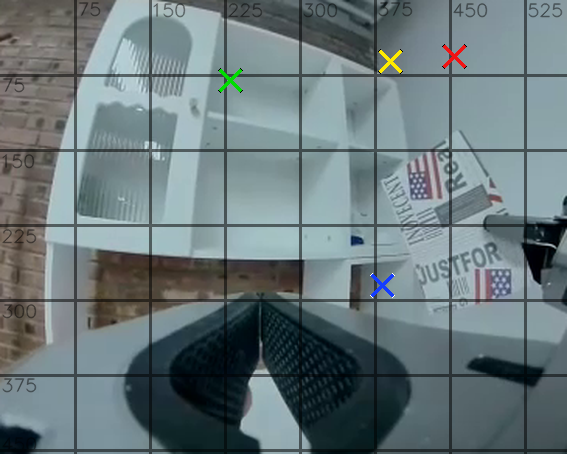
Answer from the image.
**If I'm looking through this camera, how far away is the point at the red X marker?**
31.8 in

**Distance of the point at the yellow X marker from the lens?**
44.5 in

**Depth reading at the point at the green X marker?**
28.5 in

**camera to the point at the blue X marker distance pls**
33.7 in

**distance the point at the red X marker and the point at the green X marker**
41.5 in

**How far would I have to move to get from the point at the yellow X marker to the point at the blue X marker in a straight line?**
48.7 in

